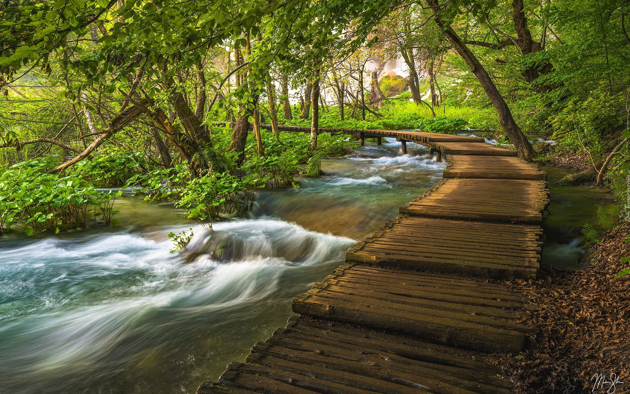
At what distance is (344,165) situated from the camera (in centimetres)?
1330

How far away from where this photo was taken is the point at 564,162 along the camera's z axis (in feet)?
35.2

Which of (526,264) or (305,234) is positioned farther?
(305,234)

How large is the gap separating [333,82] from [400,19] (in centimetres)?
1163

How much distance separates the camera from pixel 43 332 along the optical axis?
427cm

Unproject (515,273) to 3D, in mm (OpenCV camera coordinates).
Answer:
(1563, 598, 2975)

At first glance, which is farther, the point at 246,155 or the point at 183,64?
the point at 246,155

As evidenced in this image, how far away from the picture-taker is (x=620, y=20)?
245 inches

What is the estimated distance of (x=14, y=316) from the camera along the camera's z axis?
4546 mm

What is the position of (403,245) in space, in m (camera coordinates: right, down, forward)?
(0.84, 0.46, 3.62)

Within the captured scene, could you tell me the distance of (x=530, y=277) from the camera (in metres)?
2.96

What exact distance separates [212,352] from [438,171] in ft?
33.7

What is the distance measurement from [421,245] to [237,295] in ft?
8.68

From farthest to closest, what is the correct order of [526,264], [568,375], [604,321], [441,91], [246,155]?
[441,91] > [246,155] > [526,264] > [604,321] > [568,375]

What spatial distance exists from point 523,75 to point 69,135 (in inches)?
527

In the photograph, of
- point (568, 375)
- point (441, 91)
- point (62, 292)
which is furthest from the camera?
point (441, 91)

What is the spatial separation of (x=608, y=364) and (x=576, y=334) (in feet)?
1.19

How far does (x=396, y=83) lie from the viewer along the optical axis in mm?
41523

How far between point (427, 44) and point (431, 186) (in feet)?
11.7

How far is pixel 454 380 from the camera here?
1971 millimetres

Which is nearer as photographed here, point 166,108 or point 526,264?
point 526,264

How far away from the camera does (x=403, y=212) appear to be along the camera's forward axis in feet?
15.8

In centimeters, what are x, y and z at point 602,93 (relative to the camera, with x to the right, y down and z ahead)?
(544, -196, 724)
